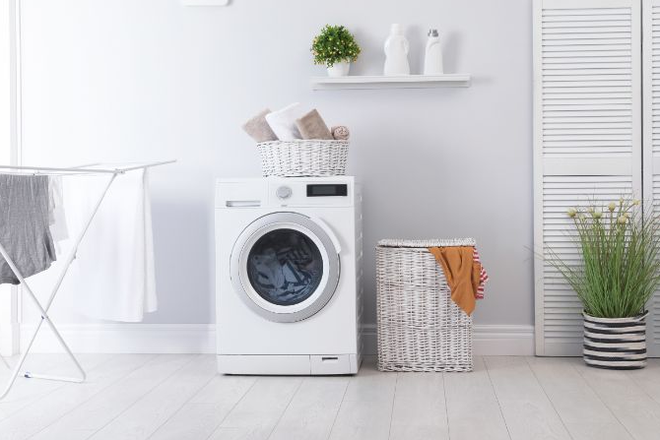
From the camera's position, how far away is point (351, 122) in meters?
3.80

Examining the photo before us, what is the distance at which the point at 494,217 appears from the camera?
12.4 feet

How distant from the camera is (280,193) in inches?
131

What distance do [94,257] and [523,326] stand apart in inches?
76.0

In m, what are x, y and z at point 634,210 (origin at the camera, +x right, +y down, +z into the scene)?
(1.36, -0.04, 3.68)

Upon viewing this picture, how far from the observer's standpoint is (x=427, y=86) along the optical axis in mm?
3751

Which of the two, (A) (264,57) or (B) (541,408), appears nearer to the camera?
(B) (541,408)

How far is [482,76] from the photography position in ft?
12.3

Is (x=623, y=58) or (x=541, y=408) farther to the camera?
(x=623, y=58)

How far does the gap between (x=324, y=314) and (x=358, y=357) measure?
263mm

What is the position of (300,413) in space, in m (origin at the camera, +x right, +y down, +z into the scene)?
(-0.10, 0.65, 2.80)

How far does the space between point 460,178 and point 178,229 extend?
4.39ft

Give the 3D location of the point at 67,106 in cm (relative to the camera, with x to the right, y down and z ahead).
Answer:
(-125, -54, 390)

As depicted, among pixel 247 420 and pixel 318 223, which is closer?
pixel 247 420

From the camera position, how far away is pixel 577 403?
292cm

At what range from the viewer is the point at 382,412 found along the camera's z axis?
110 inches

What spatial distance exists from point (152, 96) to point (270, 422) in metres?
1.83

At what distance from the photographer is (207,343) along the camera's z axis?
12.7ft

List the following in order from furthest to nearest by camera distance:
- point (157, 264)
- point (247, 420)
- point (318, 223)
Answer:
point (157, 264) > point (318, 223) > point (247, 420)

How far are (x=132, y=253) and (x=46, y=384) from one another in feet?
2.00

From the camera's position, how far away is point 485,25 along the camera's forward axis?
12.2 ft

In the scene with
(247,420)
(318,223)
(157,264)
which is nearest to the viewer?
(247,420)

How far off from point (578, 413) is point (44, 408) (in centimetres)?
182
